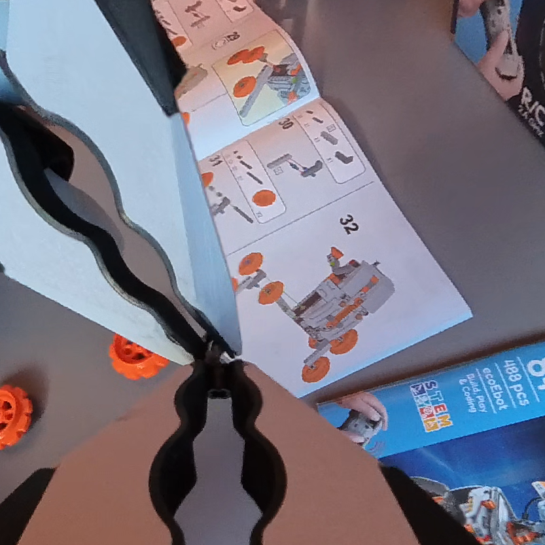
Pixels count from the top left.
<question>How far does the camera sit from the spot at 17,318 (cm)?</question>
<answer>34.1 centimetres</answer>
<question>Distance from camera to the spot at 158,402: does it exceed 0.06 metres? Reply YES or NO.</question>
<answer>YES</answer>
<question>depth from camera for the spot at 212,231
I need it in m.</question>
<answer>0.147 metres</answer>
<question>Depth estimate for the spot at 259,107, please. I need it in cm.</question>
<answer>38.3 centimetres</answer>
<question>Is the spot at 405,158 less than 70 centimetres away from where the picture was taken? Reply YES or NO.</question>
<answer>YES</answer>
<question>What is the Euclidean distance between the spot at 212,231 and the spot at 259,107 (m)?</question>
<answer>0.253 metres</answer>
